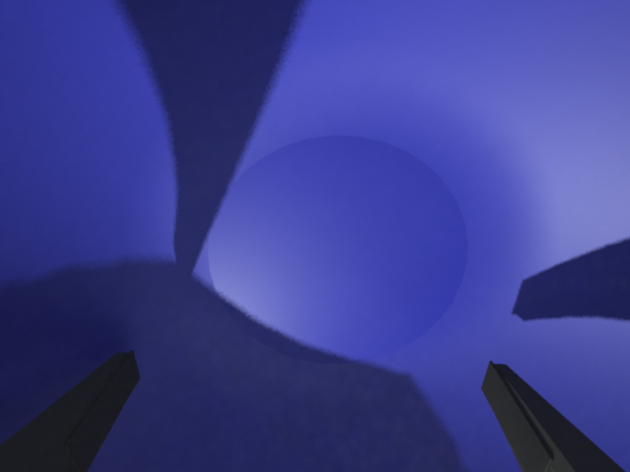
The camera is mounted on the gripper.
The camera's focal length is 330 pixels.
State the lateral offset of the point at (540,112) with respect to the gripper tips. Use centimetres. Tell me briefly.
Best guess: 5 centimetres right.
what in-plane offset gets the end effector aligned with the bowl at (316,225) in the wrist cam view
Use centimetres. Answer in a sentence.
Shift it 0 centimetres right and 4 centimetres up.
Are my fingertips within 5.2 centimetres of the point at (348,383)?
Yes
